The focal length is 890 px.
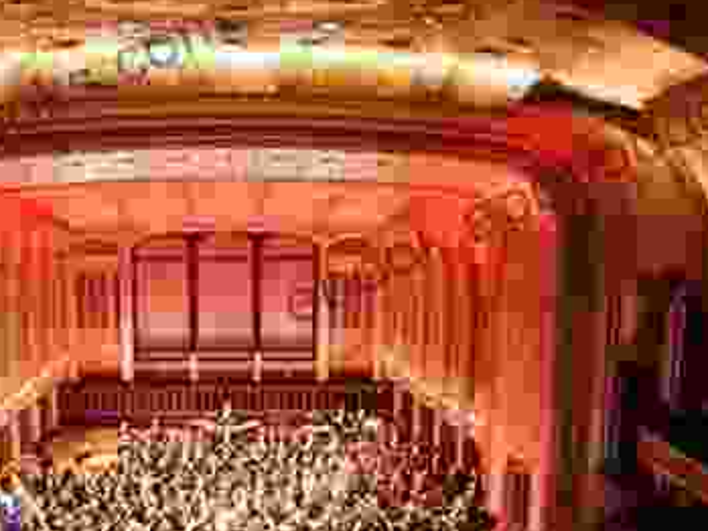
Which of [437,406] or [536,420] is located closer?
[536,420]

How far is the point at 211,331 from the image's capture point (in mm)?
21153

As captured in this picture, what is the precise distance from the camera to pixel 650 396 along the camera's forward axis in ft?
35.1

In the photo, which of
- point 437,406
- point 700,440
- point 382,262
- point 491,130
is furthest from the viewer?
point 382,262

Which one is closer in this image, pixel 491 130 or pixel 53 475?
pixel 491 130

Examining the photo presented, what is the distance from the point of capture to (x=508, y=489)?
13965 mm

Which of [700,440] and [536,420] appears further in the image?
[536,420]

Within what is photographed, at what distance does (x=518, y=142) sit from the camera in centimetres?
1130

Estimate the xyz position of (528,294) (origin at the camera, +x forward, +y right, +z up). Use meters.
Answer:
(13.37, 2.52, -0.45)

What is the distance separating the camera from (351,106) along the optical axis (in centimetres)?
1019

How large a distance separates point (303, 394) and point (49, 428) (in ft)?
19.0

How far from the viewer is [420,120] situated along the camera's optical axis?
34.8 feet

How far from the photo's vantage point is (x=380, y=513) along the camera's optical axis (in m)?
12.6

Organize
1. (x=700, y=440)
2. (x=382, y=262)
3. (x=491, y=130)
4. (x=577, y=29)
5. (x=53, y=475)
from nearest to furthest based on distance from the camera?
(x=577, y=29) < (x=700, y=440) < (x=491, y=130) < (x=53, y=475) < (x=382, y=262)

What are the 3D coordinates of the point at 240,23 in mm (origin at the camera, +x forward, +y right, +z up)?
(7643, -983, 2074)

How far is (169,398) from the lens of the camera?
20120mm

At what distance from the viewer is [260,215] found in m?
20.0

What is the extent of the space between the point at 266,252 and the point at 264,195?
343cm

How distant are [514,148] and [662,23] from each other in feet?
17.0

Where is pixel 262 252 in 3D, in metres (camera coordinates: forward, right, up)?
(21.17, -2.20, 0.31)

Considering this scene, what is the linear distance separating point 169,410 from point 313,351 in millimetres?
3680

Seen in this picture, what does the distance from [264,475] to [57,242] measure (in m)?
8.11

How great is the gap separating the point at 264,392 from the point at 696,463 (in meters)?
12.8
